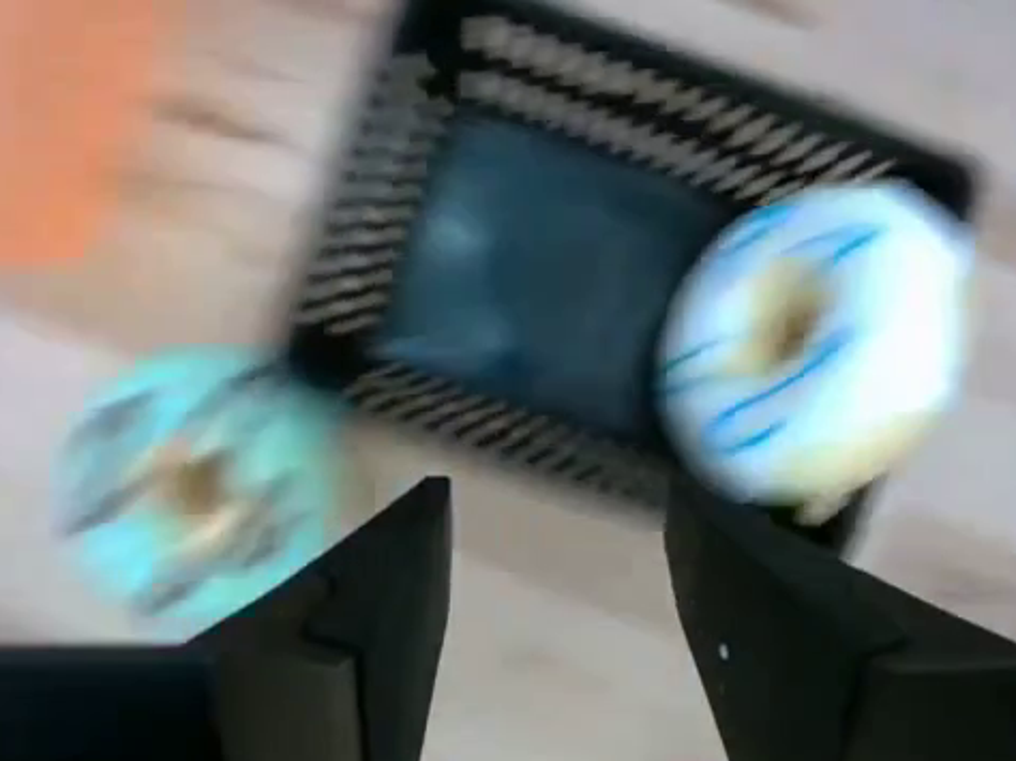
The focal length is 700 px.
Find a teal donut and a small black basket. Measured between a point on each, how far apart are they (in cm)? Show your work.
Teal donut: pixel (155, 457), depth ≈ 22.4 cm
Small black basket: pixel (564, 151), depth ≈ 22.9 cm
Offset across the image ≈ 16.6 cm
Depth offset = 22.9 - 22.4 = 0.5 cm
Total distance = √(offset across the image² + depth offset²) = √(16.6² + 0.5²) = 16.6 cm
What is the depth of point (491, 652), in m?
0.235
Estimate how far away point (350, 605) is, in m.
0.067
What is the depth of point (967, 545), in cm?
23.4
